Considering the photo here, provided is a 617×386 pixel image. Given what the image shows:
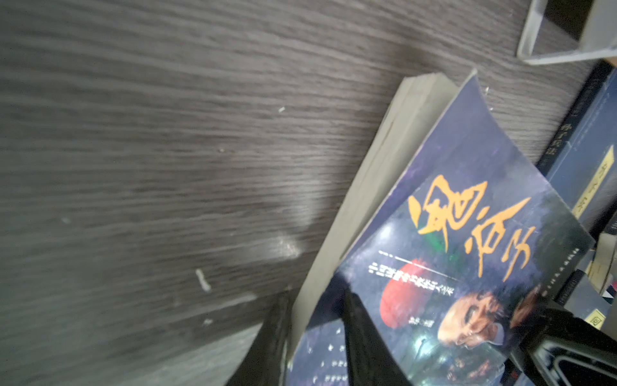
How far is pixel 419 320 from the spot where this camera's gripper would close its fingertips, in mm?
59

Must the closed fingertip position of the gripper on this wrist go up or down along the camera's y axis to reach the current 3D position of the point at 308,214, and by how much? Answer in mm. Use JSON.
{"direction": "up", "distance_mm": 40}

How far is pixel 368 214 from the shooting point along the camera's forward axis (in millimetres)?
77

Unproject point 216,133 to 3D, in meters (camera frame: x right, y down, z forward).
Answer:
(-0.029, -0.015, 0.064)

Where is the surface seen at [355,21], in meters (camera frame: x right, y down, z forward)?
(0.014, -0.051, 0.072)

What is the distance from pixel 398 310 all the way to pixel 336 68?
0.10 metres

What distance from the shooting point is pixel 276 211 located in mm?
80

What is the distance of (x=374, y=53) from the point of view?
0.257 ft

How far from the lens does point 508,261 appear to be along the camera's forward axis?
12.8 centimetres

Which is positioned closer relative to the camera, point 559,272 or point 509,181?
point 509,181

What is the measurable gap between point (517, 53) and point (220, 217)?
163 millimetres

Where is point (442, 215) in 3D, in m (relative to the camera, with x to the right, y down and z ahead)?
(0.053, 0.012, 0.090)

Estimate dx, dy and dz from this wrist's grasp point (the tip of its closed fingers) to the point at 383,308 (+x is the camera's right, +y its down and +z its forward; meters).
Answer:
(0.031, 0.001, 0.002)

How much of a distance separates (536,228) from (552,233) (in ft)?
0.08

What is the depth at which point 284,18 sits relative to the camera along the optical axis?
6.3cm

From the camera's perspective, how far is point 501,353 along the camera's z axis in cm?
17.4

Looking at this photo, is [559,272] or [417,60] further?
[559,272]

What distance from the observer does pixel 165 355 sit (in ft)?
0.25

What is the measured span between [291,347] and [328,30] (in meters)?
0.11

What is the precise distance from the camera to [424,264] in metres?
0.10

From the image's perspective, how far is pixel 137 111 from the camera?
5.5cm

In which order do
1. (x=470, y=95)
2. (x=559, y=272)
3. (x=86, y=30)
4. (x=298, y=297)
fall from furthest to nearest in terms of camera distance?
(x=559, y=272) > (x=298, y=297) > (x=470, y=95) > (x=86, y=30)

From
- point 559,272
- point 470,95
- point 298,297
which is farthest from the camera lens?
point 559,272

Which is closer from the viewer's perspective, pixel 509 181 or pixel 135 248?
pixel 135 248

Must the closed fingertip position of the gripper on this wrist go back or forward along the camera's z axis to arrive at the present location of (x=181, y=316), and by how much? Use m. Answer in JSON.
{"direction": "back", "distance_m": 0.020}

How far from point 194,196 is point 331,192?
4.9 cm
